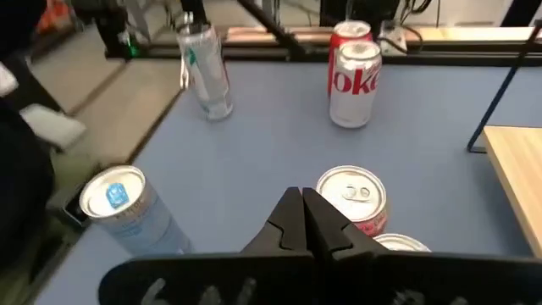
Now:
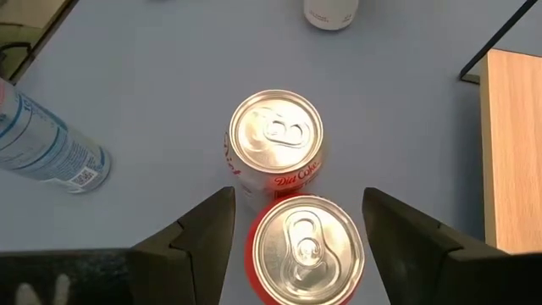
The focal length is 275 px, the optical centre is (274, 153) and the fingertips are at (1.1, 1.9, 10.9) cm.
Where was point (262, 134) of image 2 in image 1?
[341, 195]
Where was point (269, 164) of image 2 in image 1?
[352, 216]
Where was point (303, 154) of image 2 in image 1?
[374, 207]
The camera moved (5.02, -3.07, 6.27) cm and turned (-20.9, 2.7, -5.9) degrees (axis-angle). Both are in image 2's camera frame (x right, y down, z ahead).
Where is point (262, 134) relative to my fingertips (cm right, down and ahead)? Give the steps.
Match in image 1: (341, 195)
Lens distortion: small
With the camera's turn undone = (341, 195) rotated by (20.9, -2.7, 5.9) degrees = (328, 100)
Disparity in x = 328 - 262 = 66 px
Pixels from centre = 328 - 274 = 54 px
Depth = (focal length * move right - pixels from centre * move ahead) / disparity = (275 * 5.02 - 54 * 6.27) / 66 = (1380.5 - 338.58) / 66 = 1041.92 / 66 = 15.8 cm
Right of the camera = (x - centre x) * depth / focal length = (262 - 274) * 15.8 / 275 = -0.7 cm
Down from the camera = (y - centre y) * depth / focal length = (134 - 153) * 15.8 / 275 = -1.1 cm
From the fingertips = (right, down, depth) - fingertips = (-0.7, -1.1, 15.8) - (1.1, 1.9, 10.9) = (-1.8, -3.0, 4.9) cm
If I closed now, would that point be between the fingertips? no
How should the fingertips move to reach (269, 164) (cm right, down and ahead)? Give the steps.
Match in image 1: (352, 216)
Lens distortion: small
With the camera's turn undone = (352, 216) rotated by (20.9, -2.7, 5.9) degrees = (335, 121)
Disparity in x = 335 - 269 = 66 px
Pixels from centre = 335 - 274 = 61 px
Depth = (focal length * move right - pixels from centre * move ahead) / disparity = (275 * 5.02 - 61 * 6.27) / 66 = (1380.5 - 382.47) / 66 = 998.03 / 66 = 15.1 cm
Right of the camera = (x - centre x) * depth / focal length = (269 - 274) * 15.1 / 275 = -0.3 cm
Down from the camera = (y - centre y) * depth / focal length = (164 - 153) * 15.1 / 275 = 0.6 cm
From the fingertips = (right, down, depth) - fingertips = (-0.3, 0.6, 15.1) - (1.1, 1.9, 10.9) = (-1.4, -1.3, 4.2) cm
If I closed now, would that point be between the fingertips? no
